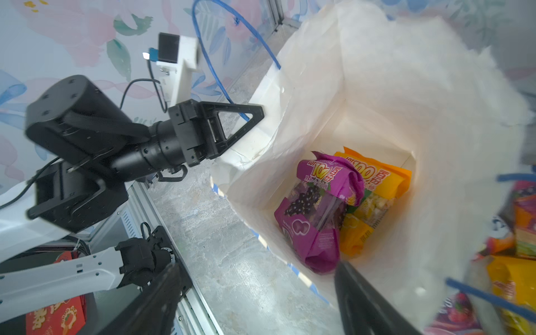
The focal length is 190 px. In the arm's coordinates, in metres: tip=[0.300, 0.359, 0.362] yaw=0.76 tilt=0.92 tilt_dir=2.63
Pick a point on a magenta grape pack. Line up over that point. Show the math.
Magenta grape pack: at (316, 208)
Where the gripper would land: (301, 258)
Offset right in the picture ≈ 0.028 m
Offset up in the picture ≈ 0.066 m
Picture right, in the arm's axes = (cos(yaw), sin(yaw)) = (cos(0.76), sin(0.76)) = (0.725, 0.689)
Picture up, in the arm's axes = (-sin(yaw), cos(yaw)) = (-0.689, 0.725)
Move = offset right · picture right + offset up · picture up = 0.028 · (0.725, 0.689) + 0.066 · (-0.689, 0.725) = (-0.025, 0.067) m
Target = tip + move = (0.300, 0.359) + (-0.025, 0.067) = (0.275, 0.426) m
Distance to move = √((-0.025)² + 0.067²) = 0.072 m
Lined up before the move (within 0.02 m)? 0.072 ≥ 0.02, so no
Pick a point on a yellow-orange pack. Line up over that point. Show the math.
Yellow-orange pack: at (377, 186)
Where the gripper would land: (301, 258)
Offset right in the picture ≈ 0.129 m
Offset up in the picture ≈ 0.104 m
Picture right, in the arm's axes = (cos(yaw), sin(yaw)) = (cos(0.76), sin(0.76)) = (0.725, 0.689)
Picture up, in the arm's axes = (-sin(yaw), cos(yaw)) = (-0.689, 0.725)
Move = offset right · picture right + offset up · picture up = 0.129 · (0.725, 0.689) + 0.104 · (-0.689, 0.725) = (0.022, 0.164) m
Target = tip + move = (0.300, 0.359) + (0.022, 0.164) = (0.322, 0.523) m
Distance to move = √(0.022² + 0.164²) = 0.165 m
Lined up before the move (within 0.02 m)? 0.165 ≥ 0.02, so no
